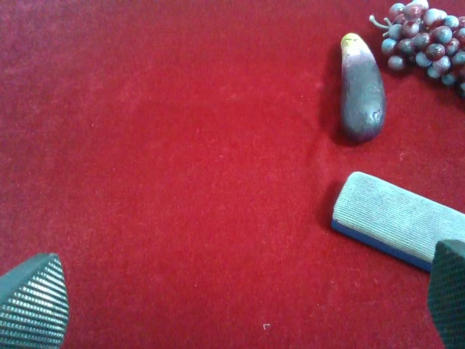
In the direction the gripper is pointing, how far off is the eggplant? (in centimetres) No need to be exact. Say it as you would aloud. thirty-three centimetres
Do you need to move left to be aligned with the eggplant? no
